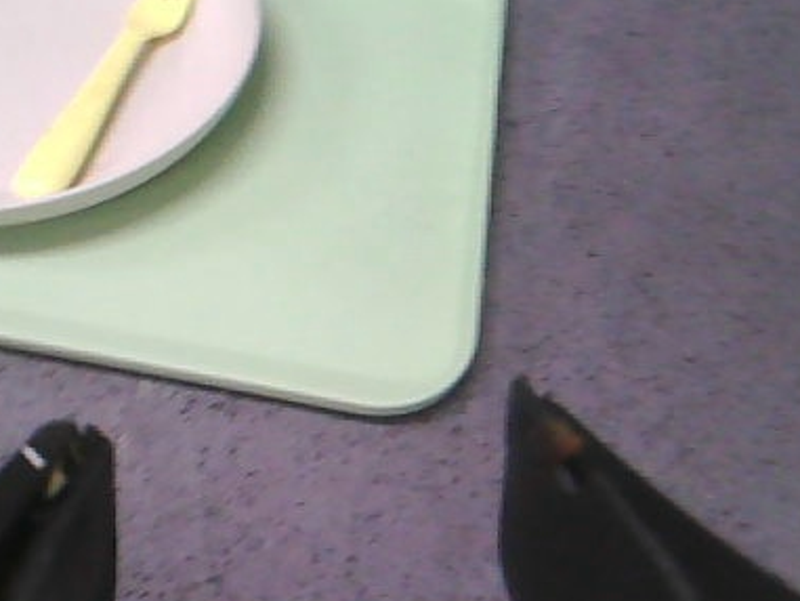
Operator: What left-right shift would put the TCP in line with the fork?
Robot: left: 3.7 in
Operator: After going 5 in forward, am I still short of the fork? (Y/N)
Robot: Y
Operator: How far into the scene is the tray @ (x=299, y=261), counting from the camera?
Robot: 15.2 in
